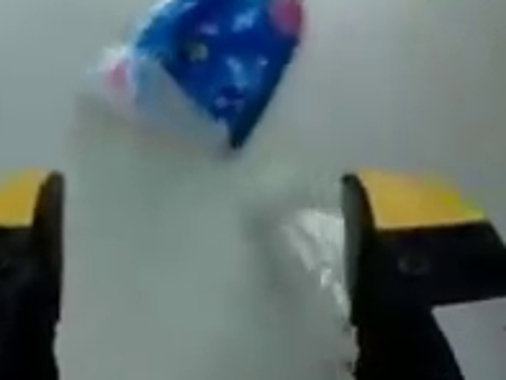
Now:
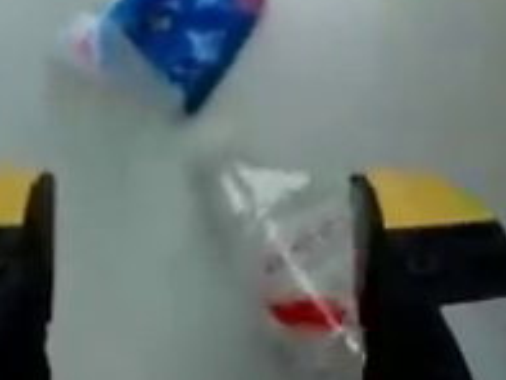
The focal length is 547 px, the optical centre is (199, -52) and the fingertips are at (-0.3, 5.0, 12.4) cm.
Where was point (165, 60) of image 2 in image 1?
[206, 92]
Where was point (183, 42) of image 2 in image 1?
[223, 70]
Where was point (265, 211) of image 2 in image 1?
[334, 267]
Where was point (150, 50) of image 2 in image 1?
[189, 82]
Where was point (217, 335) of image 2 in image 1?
out of view
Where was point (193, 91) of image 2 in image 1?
[238, 124]
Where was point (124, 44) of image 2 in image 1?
[161, 77]
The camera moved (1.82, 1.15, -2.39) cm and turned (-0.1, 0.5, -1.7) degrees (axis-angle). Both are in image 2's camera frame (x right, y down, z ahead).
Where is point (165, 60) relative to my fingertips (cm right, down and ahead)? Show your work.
Same point in image 1: (206, 92)
Lens distortion: small
With the camera's turn undone = (206, 92) rotated by (0.1, -0.5, 1.7) degrees = (197, 91)
Parallax in x = 197 - 165 = 32 px
Pixels from centre = 197 - 199 = -2 px
Depth = (focal length × move right - pixels from centre × move ahead) / parallax = (547 × 1.82 - (-2) × (-2.39)) / 32 = (995.54 - 4.78) / 32 = 990.76 / 32 = 31.0 cm
Right of the camera = (x - centre x) × depth / focal length = (165 - 199) × 31.0 / 547 = -1.9 cm
Down from the camera = (y - centre y) × depth / focal length = (60 - (-52)) × 31.0 / 547 = 6.3 cm
Offset = (right, down, depth) - fingertips = (-1.9, 6.3, 31.0) - (-0.3, 5.0, 12.4) = (-1.6, 1.3, 18.6) cm
Between the fingers? no
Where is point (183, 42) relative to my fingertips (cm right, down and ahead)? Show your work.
Same point in image 1: (223, 70)
Lens distortion: small
With the camera's turn undone = (223, 70) rotated by (0.1, -0.5, 1.7) degrees = (215, 70)
Parallax in x = 215 - 183 = 32 px
Pixels from centre = 215 - 199 = 16 px
Depth = (focal length × move right - pixels from centre × move ahead) / parallax = (547 × 1.82 - 16 × (-2.39)) / 32 = (995.54 - (-38.24)) / 32 = 1033.78 / 32 = 32.3 cm
Right of the camera = (x - centre x) × depth / focal length = (183 - 199) × 32.3 / 547 = -0.9 cm
Down from the camera = (y - centre y) × depth / focal length = (42 - (-52)) × 32.3 / 547 = 5.6 cm
Offset = (right, down, depth) - fingertips = (-0.9, 5.6, 32.3) - (-0.3, 5.0, 12.4) = (-0.6, 0.6, 19.9) cm
Between the fingers? no
